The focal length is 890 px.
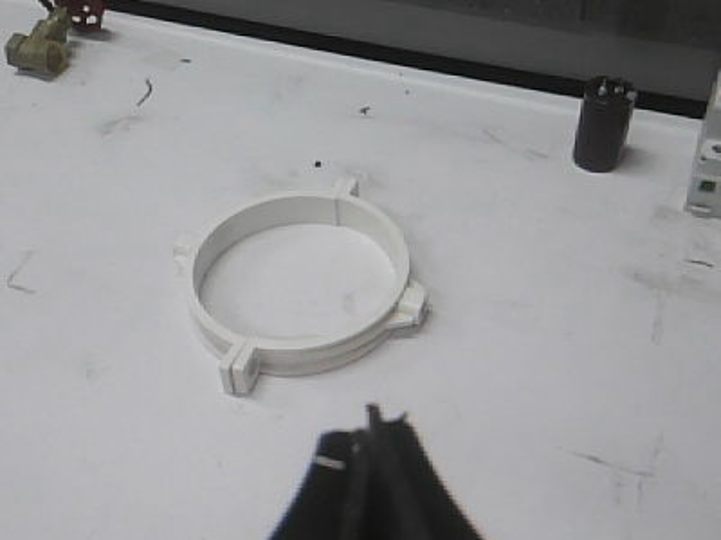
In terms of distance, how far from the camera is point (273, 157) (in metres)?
0.564

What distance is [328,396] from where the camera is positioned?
433mm

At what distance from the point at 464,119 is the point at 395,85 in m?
0.061

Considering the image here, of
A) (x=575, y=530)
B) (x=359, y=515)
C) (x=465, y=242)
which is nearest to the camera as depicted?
(x=359, y=515)

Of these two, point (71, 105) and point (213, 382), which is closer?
point (213, 382)

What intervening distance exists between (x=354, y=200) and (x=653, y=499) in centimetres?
22.3

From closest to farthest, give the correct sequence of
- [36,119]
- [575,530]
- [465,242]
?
1. [575,530]
2. [465,242]
3. [36,119]

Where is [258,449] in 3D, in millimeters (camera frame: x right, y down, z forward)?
(-47, 83, 414)

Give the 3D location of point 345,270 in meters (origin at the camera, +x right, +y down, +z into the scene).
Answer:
(-0.009, 0.000, 0.494)

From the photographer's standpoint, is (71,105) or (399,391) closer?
(399,391)

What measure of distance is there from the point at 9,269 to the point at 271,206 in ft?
0.495

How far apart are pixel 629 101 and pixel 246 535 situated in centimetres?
31.8

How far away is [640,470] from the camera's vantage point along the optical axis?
40.0cm

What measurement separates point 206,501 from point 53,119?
0.319m

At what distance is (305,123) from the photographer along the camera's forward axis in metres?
0.589

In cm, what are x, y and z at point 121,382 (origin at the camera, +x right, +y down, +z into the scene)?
(-11.9, 5.6, 44.3)

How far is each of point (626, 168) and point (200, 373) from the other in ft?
0.940

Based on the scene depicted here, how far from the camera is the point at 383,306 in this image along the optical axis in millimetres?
449

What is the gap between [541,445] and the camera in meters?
0.411

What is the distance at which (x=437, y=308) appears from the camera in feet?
1.549

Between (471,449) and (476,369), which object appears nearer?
(471,449)

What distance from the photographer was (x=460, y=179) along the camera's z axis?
544mm

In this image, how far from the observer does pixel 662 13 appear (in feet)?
1.748
